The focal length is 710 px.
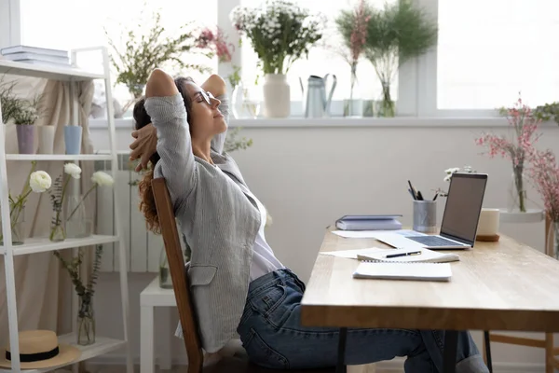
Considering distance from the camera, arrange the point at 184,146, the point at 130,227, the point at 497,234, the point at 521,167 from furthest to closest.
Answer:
the point at 130,227 → the point at 521,167 → the point at 497,234 → the point at 184,146

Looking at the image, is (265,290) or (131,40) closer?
(265,290)

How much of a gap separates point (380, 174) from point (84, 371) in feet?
5.20

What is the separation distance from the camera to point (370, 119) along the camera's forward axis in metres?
3.09

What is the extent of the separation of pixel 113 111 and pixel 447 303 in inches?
83.2

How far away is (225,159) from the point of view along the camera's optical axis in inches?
80.7

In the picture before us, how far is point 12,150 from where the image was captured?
9.24 ft

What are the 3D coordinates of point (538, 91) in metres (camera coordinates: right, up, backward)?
(1.17, 0.43, -3.19)

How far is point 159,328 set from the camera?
10.6 feet

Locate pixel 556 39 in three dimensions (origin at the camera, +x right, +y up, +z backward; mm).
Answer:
(1247, 660, -3180)

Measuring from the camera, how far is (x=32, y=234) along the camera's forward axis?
2.91 meters

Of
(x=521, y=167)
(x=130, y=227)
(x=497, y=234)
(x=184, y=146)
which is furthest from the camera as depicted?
(x=130, y=227)

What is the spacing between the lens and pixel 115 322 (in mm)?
3281

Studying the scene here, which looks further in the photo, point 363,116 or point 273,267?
point 363,116

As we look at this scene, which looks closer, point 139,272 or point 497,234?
point 497,234

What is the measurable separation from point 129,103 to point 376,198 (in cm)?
122

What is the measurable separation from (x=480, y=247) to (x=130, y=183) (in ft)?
4.91

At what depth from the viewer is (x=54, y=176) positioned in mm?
2988

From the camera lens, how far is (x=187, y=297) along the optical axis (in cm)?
163

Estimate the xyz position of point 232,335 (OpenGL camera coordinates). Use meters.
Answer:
(-0.11, -0.35, -1.64)

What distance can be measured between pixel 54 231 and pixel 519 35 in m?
2.18

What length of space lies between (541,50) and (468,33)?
1.10 feet

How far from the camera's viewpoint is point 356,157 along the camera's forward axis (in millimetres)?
3121
